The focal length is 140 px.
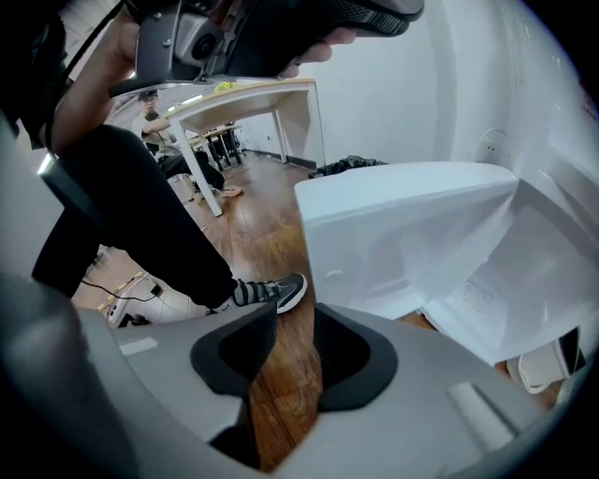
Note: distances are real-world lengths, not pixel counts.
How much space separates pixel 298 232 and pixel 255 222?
0.280 m

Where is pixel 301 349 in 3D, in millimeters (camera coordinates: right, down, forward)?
(7, 290, 300)

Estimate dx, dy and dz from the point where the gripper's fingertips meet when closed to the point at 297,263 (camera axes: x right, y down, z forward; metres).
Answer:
(0.000, 0.049, 0.400)

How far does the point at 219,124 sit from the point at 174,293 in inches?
63.60

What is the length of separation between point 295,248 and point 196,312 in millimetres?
463

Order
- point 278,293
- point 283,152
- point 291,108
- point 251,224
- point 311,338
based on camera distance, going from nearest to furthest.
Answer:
point 311,338, point 278,293, point 251,224, point 291,108, point 283,152

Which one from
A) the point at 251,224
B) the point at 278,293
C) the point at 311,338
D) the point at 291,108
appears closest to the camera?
the point at 311,338

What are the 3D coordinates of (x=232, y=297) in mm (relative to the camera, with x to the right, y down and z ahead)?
(-168, 159, 320)

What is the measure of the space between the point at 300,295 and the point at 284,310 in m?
0.065

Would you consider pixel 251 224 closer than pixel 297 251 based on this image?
No

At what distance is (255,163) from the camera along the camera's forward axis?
2071 mm

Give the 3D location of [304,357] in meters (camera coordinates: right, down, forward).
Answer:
(0.014, 0.302, 0.283)

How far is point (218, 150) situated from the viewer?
8.269 ft

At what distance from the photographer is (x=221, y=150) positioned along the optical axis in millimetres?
2571

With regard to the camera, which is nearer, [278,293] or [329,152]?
[278,293]

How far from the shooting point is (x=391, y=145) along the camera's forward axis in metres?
0.343

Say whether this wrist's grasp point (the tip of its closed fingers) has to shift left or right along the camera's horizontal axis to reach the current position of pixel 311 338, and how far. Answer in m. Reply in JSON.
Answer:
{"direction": "right", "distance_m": 0.039}

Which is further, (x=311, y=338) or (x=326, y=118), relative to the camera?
(x=326, y=118)

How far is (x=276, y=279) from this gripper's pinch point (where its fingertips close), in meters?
0.351

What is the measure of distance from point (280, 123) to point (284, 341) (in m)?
1.941

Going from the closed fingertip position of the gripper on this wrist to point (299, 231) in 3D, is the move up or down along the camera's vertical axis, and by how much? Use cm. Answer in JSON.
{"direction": "up", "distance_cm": 7.0}

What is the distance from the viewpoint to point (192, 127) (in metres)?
0.870

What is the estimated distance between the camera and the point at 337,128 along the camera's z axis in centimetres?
50.0

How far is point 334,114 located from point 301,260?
2.000ft

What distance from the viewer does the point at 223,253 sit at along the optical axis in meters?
0.613

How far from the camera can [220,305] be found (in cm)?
29.8

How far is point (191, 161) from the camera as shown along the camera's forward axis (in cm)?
64.6
